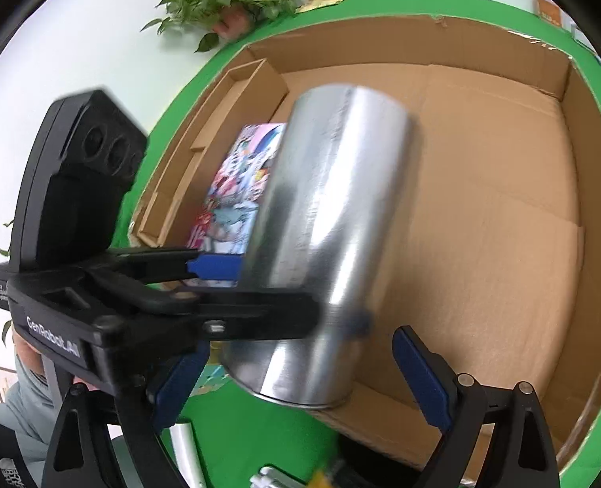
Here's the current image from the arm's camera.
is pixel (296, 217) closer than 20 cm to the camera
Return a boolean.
True
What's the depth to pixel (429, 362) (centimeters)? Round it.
8 cm.
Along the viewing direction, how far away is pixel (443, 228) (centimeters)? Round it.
19 cm.
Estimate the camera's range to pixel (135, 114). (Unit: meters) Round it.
0.65 m.
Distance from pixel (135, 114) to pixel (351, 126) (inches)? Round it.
37 in.
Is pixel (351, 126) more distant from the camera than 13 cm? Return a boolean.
False
